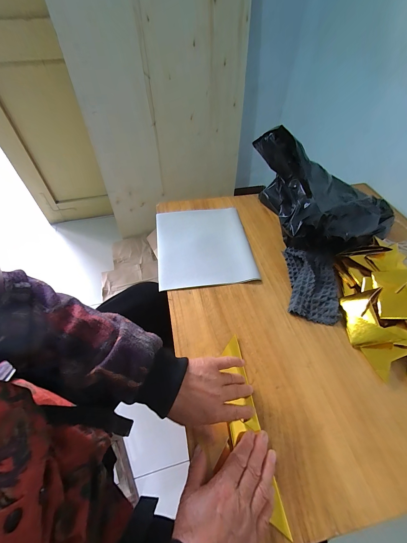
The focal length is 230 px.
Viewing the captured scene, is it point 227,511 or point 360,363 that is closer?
point 227,511

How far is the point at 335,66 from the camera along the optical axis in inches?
36.95

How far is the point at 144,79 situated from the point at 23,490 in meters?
1.020

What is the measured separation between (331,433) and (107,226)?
1205 mm

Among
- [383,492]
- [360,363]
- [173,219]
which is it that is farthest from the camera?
[173,219]

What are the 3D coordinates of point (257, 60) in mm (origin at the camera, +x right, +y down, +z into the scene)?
(219, -861, 945)

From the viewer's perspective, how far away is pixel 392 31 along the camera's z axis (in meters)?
0.836

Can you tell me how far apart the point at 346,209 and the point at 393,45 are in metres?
0.878

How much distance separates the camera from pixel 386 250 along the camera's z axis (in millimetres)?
453

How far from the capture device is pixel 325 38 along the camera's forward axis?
87.8 centimetres

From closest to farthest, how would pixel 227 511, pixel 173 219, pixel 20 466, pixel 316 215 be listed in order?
pixel 20 466 → pixel 227 511 → pixel 316 215 → pixel 173 219

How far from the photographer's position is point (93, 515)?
268mm

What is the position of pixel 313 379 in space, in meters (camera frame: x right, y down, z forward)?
(0.174, 0.171, 0.368)

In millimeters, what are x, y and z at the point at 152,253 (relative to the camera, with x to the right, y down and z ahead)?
(-239, -86, 1094)

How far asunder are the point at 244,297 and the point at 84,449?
0.337 metres

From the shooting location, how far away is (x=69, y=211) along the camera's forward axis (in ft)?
3.863

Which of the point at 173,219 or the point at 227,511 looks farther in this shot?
the point at 173,219

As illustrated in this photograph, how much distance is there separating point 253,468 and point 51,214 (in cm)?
131.7

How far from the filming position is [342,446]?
0.316 meters

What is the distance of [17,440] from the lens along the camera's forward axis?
19.8 centimetres

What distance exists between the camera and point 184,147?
1.118 meters

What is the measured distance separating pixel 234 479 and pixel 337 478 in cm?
14.0

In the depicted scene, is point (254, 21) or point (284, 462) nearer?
point (284, 462)
